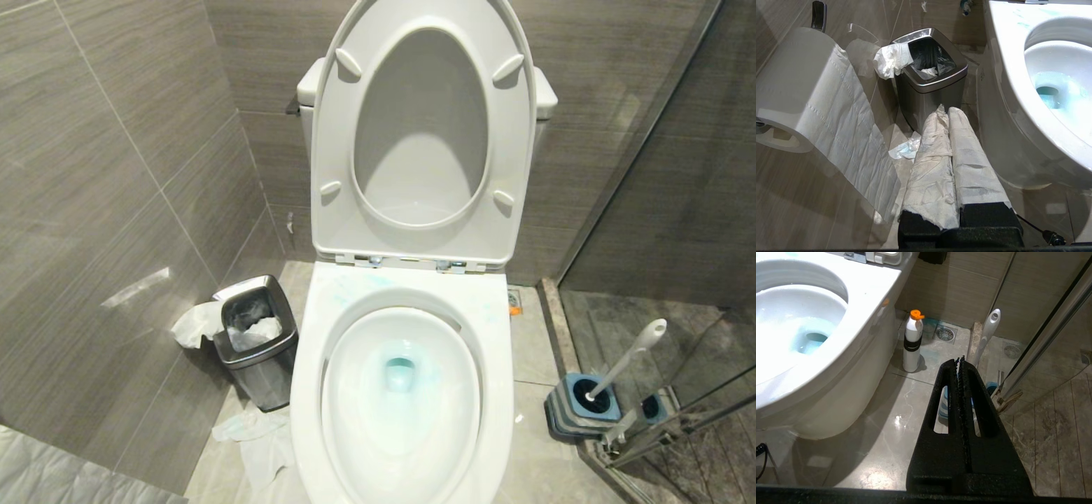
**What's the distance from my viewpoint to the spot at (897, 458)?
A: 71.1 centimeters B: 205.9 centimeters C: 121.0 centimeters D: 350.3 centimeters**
A

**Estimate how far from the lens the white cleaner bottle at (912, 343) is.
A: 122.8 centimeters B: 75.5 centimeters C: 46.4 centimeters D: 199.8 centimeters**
B

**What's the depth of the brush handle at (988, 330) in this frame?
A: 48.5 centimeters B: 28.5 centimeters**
A

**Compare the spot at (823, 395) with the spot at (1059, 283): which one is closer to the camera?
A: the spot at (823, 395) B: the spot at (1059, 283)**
A

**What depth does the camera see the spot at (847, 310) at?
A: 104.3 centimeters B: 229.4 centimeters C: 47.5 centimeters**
C

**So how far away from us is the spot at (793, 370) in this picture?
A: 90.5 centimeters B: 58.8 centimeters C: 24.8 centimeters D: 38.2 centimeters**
D

